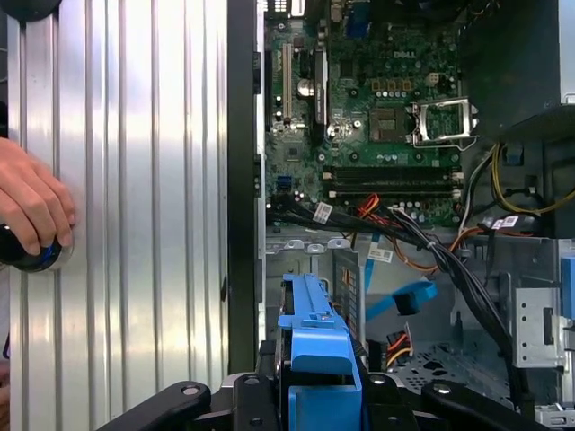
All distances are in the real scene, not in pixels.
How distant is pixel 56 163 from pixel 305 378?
44.1 cm

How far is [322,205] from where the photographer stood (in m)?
0.334

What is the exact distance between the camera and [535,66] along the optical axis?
0.304 metres

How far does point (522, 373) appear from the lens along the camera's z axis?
285 mm

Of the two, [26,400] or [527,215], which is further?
[26,400]

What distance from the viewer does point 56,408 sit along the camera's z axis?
1.381 feet

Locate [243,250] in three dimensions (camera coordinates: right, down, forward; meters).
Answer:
(-0.029, 0.022, 0.254)

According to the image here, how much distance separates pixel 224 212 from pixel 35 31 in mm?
319

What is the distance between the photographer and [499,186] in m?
0.392

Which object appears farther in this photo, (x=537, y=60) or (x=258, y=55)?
(x=537, y=60)

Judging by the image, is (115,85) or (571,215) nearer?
(571,215)

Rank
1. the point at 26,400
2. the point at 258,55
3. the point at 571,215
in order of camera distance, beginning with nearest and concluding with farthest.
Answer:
the point at 258,55 → the point at 571,215 → the point at 26,400

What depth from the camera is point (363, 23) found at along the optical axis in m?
0.397

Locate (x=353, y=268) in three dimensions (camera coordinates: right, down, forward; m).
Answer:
(0.056, 0.041, 0.293)

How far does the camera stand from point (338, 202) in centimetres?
40.8

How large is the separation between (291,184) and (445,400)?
321 mm

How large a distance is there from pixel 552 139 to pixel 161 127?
44.8 cm

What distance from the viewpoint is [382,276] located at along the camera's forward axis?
427 millimetres

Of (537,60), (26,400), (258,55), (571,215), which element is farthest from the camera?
(26,400)

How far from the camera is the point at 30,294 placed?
0.422m

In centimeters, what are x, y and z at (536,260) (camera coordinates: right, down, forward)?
(20.9, 3.5, 29.4)

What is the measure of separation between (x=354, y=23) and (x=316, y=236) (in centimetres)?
24.3

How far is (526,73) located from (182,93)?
360 mm
